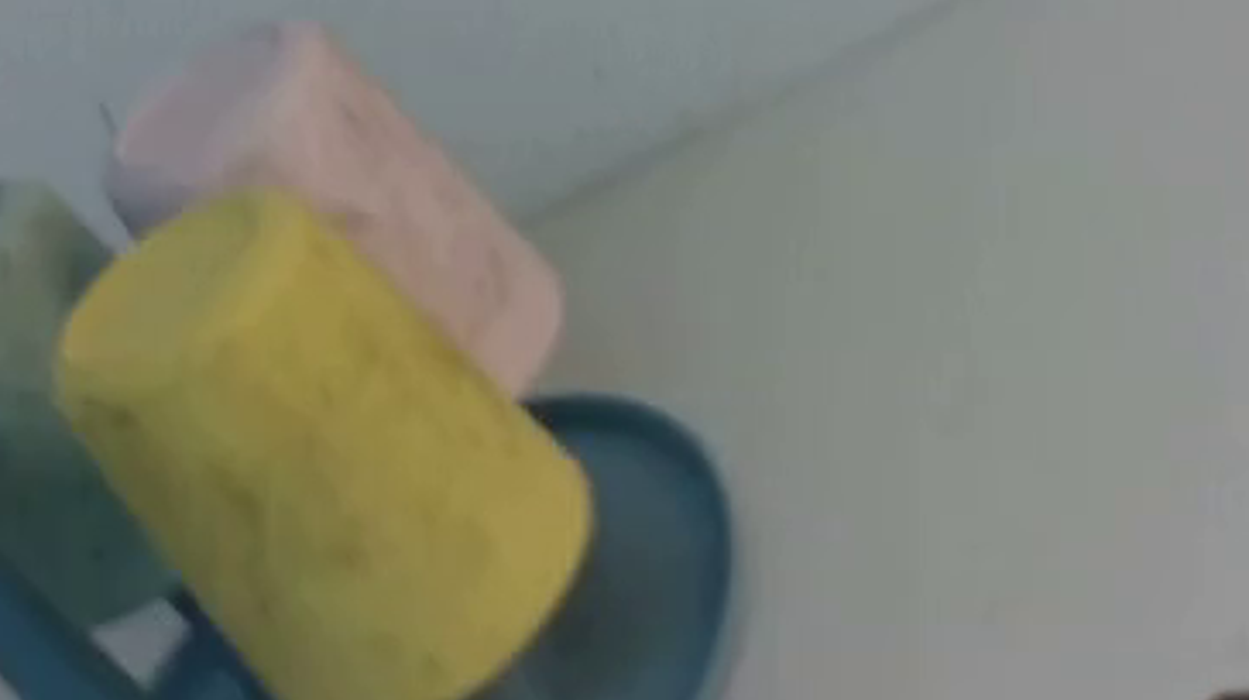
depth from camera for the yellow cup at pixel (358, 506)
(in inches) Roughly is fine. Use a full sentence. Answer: In this image, the depth of the yellow cup at pixel (358, 506) is roughly 14 in.
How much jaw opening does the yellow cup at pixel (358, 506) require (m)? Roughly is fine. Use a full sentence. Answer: The width of the yellow cup at pixel (358, 506) is 0.06 m.
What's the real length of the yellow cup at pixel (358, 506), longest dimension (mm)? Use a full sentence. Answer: Based on the photo, the length of the yellow cup at pixel (358, 506) is estimated at 102 mm.
